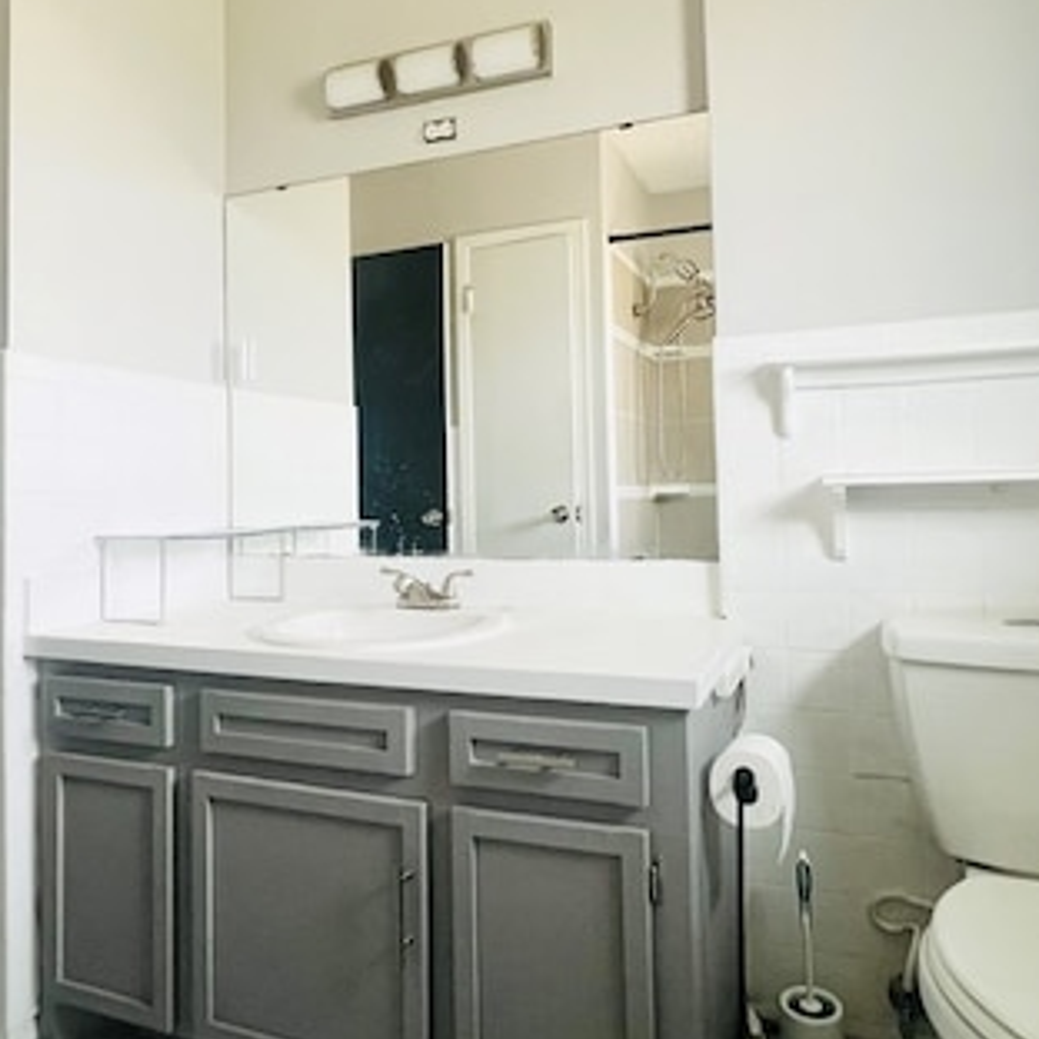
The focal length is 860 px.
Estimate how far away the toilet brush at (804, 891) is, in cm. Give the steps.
Edges: (798, 850), (830, 1018)
Actual span parallel to the image plane ≈ 31.5 cm
Apparent span = √((830 − 798)² + (1018 − 850)²) = 171 px
Distance from the camera = focal length × actual span / apparent span = 860 × 31.5 / 171 = 158.4 cm
